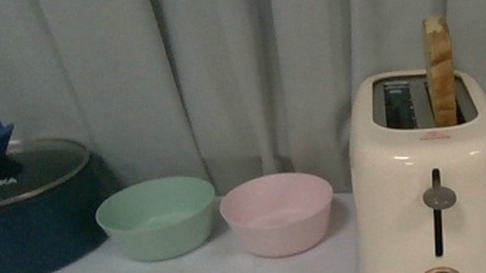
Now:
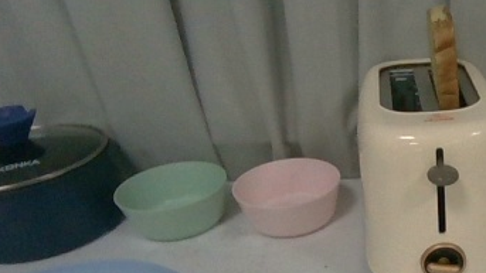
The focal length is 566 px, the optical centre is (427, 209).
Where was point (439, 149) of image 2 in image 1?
[436, 169]
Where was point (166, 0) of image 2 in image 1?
[149, 10]
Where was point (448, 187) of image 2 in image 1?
[445, 210]
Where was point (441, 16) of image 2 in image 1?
[437, 27]
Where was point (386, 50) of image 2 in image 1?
[380, 60]
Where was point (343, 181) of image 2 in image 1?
[336, 196]
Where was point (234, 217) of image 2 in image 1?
[222, 235]
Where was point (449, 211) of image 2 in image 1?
[447, 234]
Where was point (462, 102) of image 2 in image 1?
[460, 118]
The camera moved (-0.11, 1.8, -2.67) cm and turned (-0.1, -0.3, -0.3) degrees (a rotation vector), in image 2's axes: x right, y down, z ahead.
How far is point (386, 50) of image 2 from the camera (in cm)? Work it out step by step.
Same point in image 1: (380, 60)
Lens distortion: small
Without the rotation = (380, 60) rotated by (0.1, 0.3, 0.3) degrees = (384, 59)
Disparity in y = 59 - 50 = 9 px, too small to triangulate
Depth: about 63.7 cm
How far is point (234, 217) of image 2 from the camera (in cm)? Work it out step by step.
Same point in image 1: (222, 235)
Lens distortion: small
Without the rotation = (222, 235) rotated by (0.1, 0.3, 0.3) degrees = (225, 233)
Disparity in y = 233 - 217 = 16 px
Pixels from centre = 233 - 209 = 24 px
Depth = (focal length * move down - pixels from centre * move ahead) / disparity = (566 * 1.8 - 24 * (-2.67)) / 16 = (1018.8 - (-64.08)) / 16 = 1082.88 / 16 = 67.7 cm
